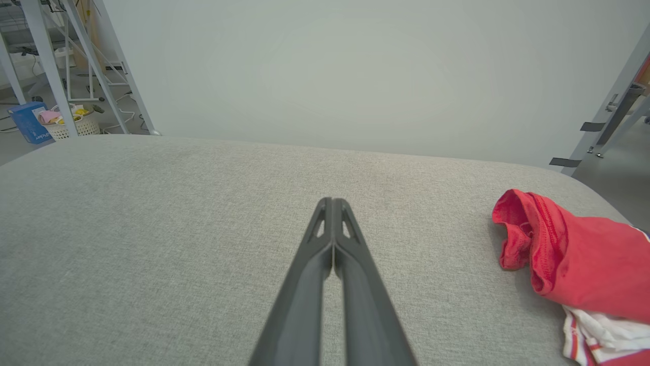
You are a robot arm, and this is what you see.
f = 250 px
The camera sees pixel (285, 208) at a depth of 31.5 centimetres.
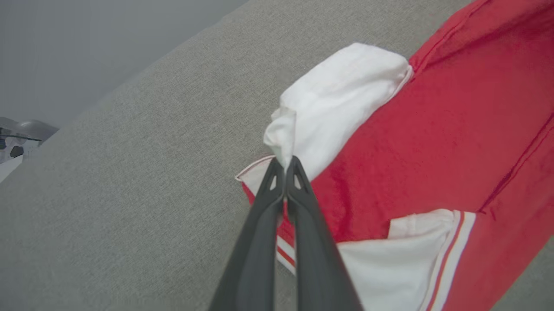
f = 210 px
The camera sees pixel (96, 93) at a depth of 47.0 centimetres.
